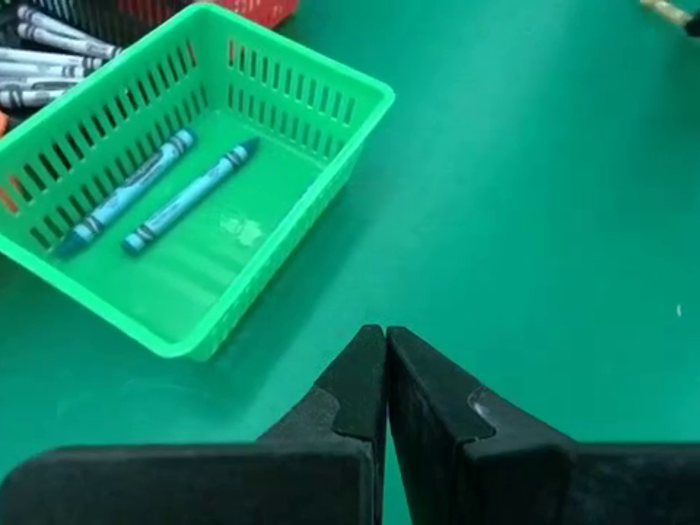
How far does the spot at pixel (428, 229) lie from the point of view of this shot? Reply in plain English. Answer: Roughly 25.5 cm.
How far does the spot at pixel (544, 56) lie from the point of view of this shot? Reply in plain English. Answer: Roughly 34.7 cm.
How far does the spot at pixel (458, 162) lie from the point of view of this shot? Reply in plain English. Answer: Roughly 28.2 cm.
